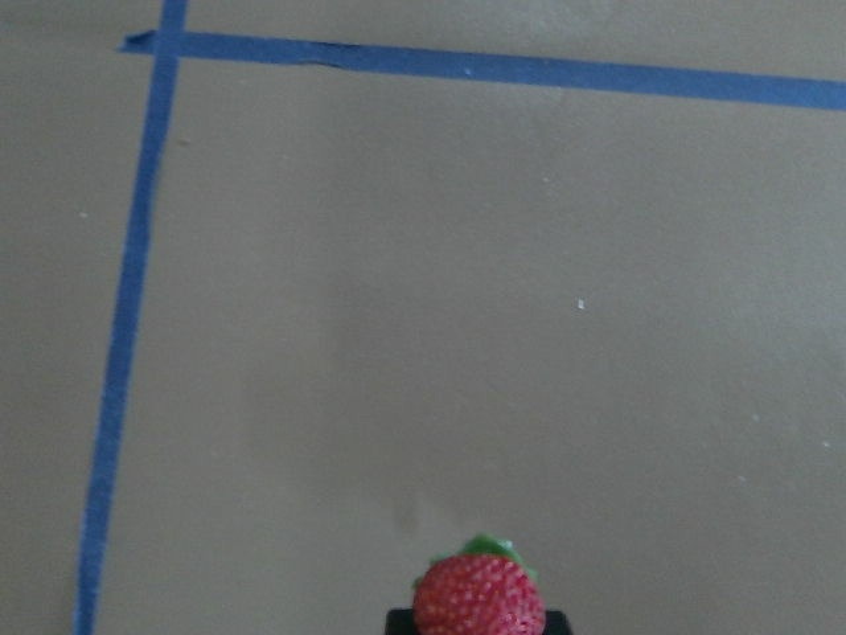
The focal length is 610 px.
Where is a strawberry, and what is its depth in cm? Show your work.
Pixel: (477, 592)
Edges: (415, 584), (534, 584)
Size in pixels = 534 − 415 = 119 px
Physical size ≈ 2.8 cm
Depth = focal length × physical size ÷ size in pixels = 610 × 2.8 ÷ 119 = 14.4 cm
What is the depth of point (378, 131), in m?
0.221
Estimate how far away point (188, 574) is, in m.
0.215
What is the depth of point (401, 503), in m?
0.211
